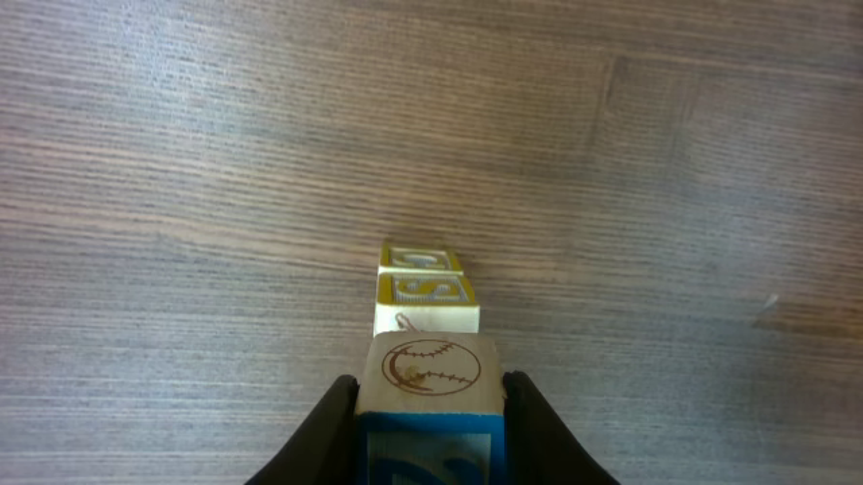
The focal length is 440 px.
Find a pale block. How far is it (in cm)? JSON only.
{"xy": [406, 257], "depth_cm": 16.5}
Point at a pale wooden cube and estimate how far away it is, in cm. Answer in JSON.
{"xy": [426, 302], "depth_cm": 12.4}
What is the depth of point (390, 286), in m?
0.135
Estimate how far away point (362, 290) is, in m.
0.182
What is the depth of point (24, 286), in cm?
16.9
